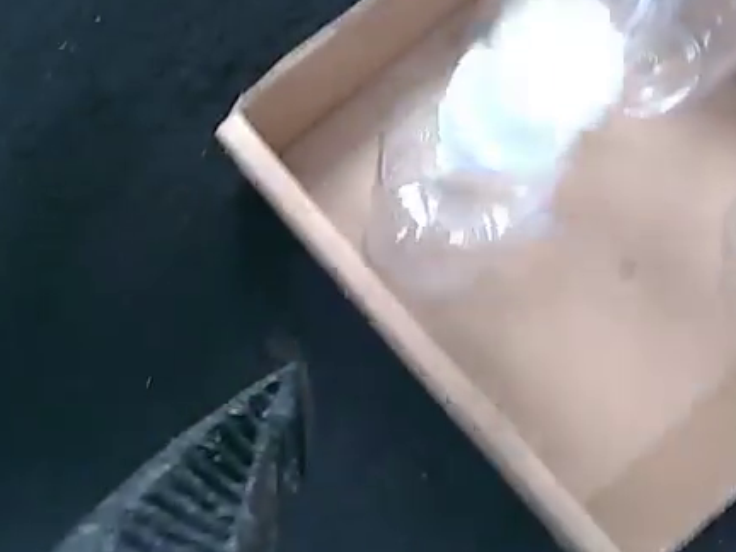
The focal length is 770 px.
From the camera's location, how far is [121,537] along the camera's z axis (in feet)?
0.300

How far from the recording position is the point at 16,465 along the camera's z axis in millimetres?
231

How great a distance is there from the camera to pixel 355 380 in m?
0.236

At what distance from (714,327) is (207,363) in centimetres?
15.7

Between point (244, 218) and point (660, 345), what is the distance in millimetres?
135

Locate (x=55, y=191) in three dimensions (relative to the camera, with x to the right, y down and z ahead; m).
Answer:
(-0.095, -0.026, 0.239)

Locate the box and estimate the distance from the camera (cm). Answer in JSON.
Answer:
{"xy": [360, 287], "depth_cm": 18.6}

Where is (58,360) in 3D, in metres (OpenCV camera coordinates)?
(-0.093, 0.025, 0.234)

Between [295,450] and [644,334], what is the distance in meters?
0.153

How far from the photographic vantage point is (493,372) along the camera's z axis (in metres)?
0.237

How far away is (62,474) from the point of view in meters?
0.231

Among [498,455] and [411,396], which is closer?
[498,455]

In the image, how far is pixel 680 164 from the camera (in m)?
0.244

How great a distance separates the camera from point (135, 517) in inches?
3.72

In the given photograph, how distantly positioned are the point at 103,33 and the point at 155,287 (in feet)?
0.266

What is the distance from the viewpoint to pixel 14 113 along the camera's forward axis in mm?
241
